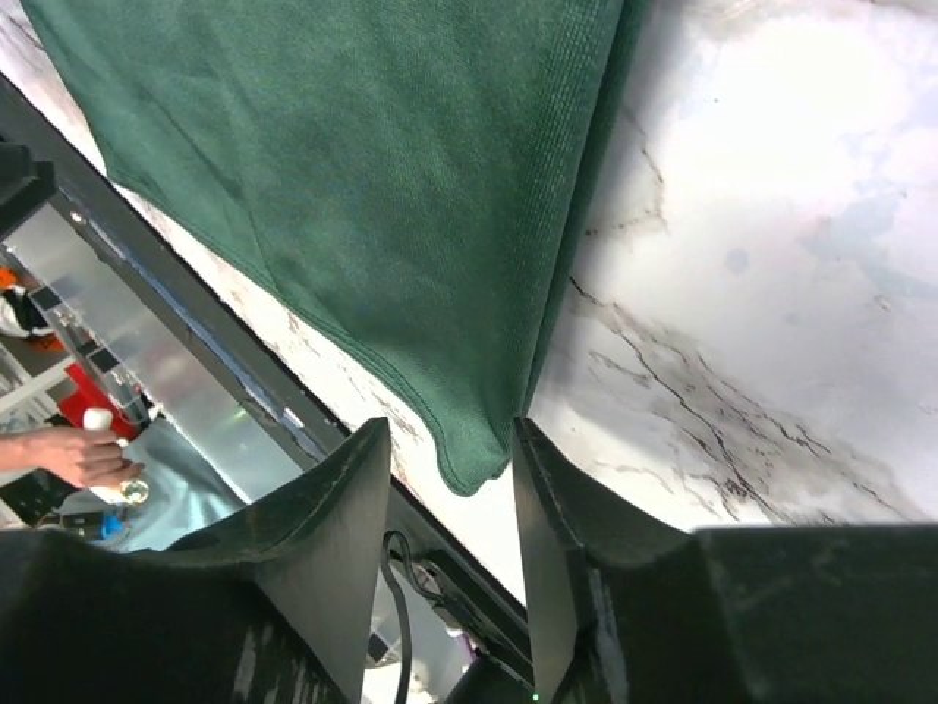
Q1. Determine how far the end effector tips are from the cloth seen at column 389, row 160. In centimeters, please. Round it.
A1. Looks like 7 cm.

